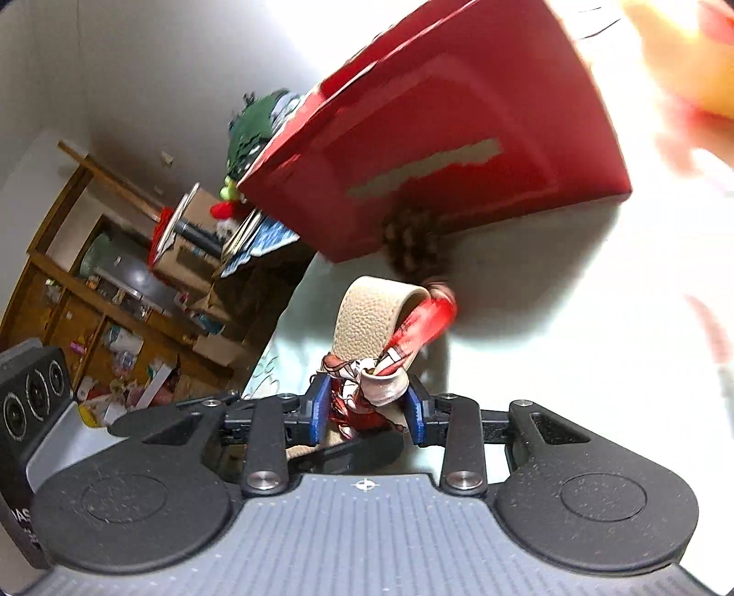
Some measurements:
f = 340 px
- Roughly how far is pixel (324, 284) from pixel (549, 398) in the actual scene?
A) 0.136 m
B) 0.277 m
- B
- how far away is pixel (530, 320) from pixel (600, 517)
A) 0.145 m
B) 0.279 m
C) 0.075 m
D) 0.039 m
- A
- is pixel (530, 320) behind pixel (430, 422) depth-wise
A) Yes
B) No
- A
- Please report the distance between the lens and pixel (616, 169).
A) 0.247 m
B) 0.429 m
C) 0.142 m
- C
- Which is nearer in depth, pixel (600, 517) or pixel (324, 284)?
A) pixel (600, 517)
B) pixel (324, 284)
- A
